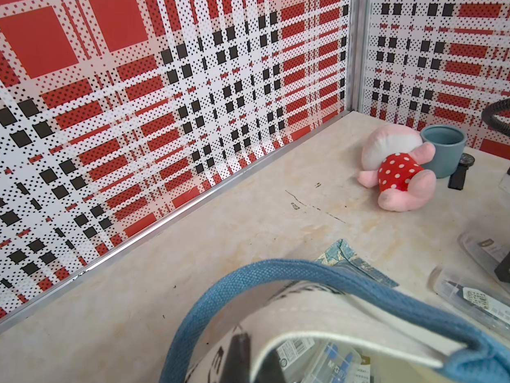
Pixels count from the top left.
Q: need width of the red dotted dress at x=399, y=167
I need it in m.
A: About 0.055 m.
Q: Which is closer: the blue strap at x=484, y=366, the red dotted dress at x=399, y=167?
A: The blue strap.
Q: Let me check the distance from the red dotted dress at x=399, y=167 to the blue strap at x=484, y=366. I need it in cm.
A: About 44.6 cm.
